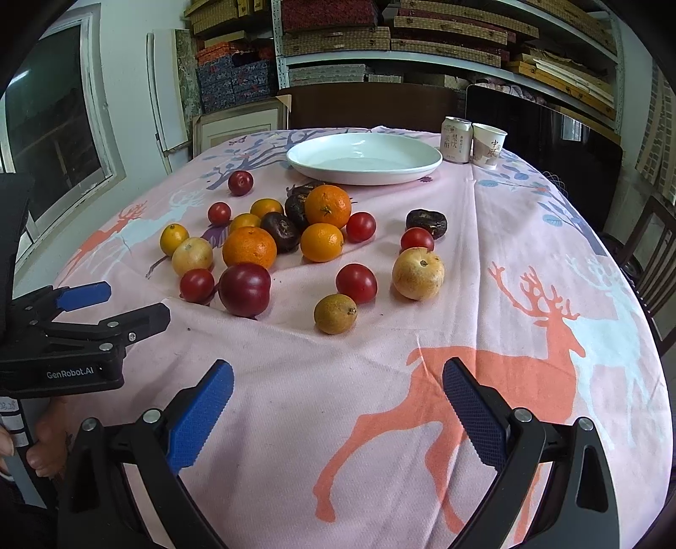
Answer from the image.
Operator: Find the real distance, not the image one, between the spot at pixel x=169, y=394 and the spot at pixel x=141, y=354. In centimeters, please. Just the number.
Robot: 5
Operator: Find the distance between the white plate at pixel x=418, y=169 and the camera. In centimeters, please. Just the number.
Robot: 30
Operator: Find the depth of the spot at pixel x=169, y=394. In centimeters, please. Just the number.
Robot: 14
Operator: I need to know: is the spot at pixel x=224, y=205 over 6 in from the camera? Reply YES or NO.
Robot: YES
